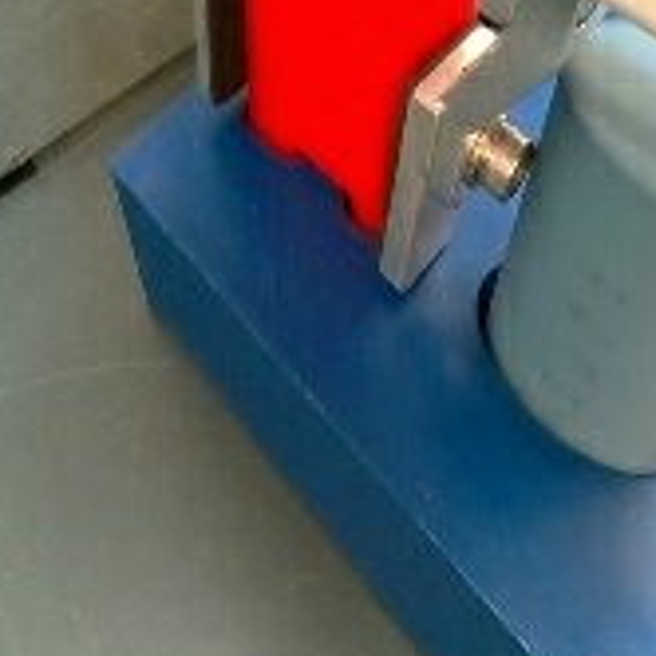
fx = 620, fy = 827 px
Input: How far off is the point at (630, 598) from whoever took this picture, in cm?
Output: 11.3
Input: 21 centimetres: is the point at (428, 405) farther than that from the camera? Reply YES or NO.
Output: NO
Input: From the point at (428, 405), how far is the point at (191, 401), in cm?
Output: 8.2
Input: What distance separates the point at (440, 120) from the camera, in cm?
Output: 10.4
